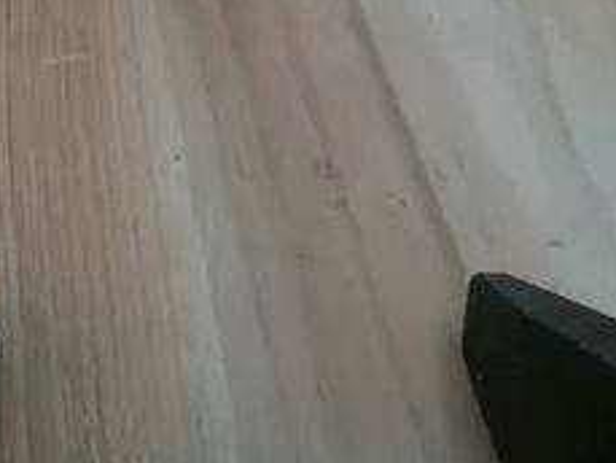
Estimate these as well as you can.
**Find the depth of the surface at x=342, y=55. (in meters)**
0.139 meters

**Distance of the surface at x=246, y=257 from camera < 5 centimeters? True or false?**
false

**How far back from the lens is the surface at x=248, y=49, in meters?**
0.138 meters

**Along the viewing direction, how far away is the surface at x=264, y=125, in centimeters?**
13.1 centimeters

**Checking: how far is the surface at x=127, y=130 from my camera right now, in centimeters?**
12.8 centimeters

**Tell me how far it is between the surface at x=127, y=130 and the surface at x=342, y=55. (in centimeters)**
3.6 centimeters

